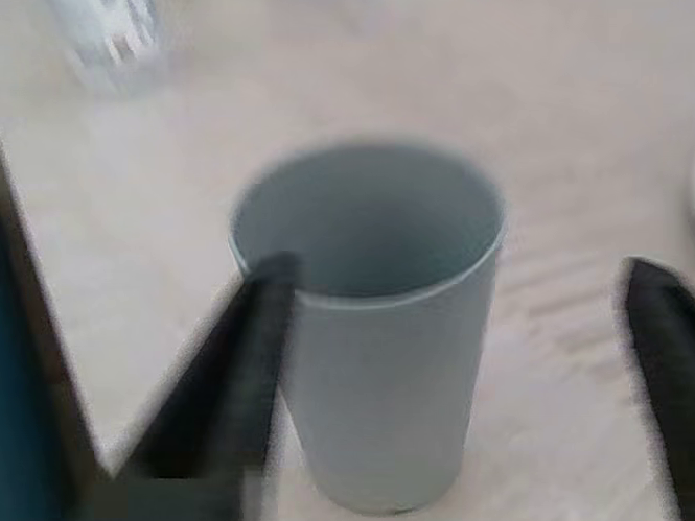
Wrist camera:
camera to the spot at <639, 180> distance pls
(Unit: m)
0.396 m
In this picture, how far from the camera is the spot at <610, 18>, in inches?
23.0 in
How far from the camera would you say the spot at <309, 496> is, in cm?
24.9 cm
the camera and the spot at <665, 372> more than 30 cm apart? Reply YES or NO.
NO
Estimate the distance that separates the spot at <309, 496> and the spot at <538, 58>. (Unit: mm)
407 mm
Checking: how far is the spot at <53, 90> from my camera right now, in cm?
55.0 cm
